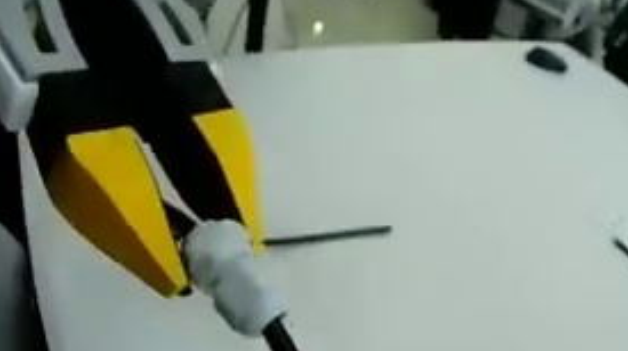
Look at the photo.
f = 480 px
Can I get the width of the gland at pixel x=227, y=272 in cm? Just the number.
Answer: 1.6
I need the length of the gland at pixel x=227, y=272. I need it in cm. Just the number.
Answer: 3.2
